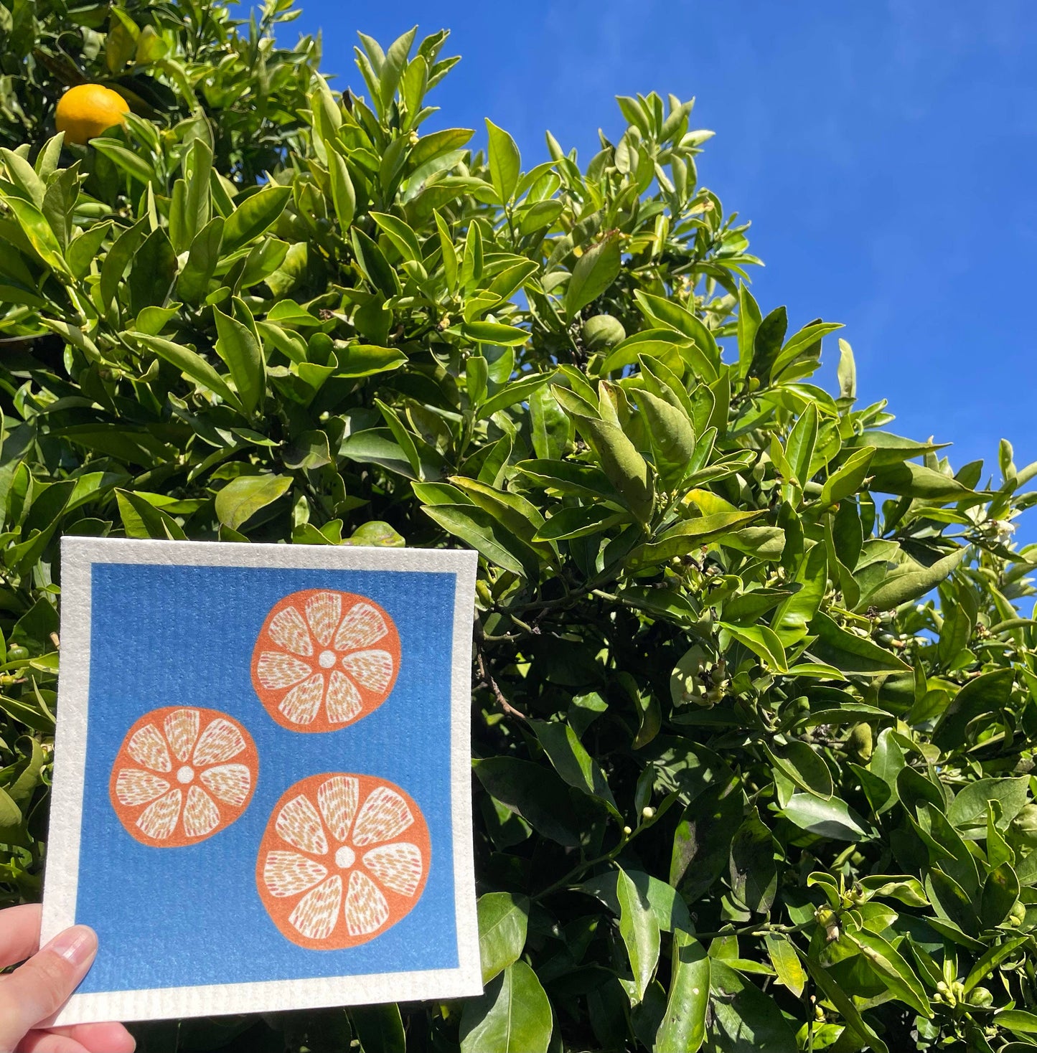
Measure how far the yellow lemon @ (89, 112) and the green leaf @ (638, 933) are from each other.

38.0 inches

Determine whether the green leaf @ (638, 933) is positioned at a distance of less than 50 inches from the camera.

Yes.

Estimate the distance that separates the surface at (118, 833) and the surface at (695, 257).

Somewhere around 36.1 inches.

